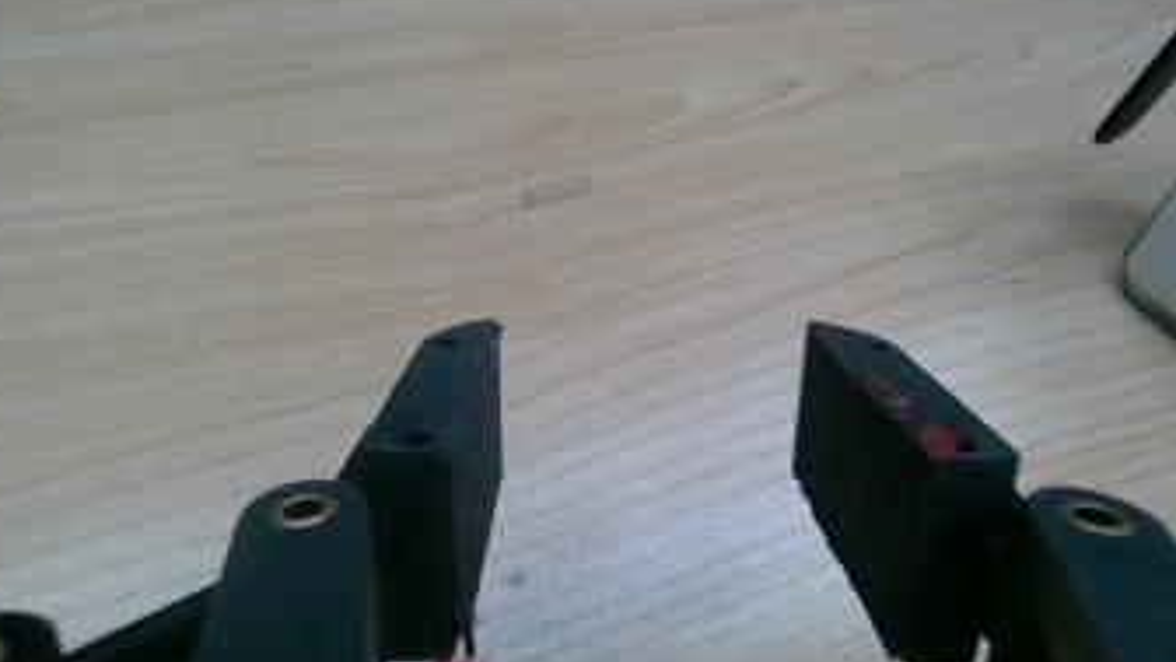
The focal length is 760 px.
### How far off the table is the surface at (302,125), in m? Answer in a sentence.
Its height is 0.000 m.

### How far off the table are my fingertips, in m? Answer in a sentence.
The tips are 0.046 m up.

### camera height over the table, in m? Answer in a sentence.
It's 0.133 m up.

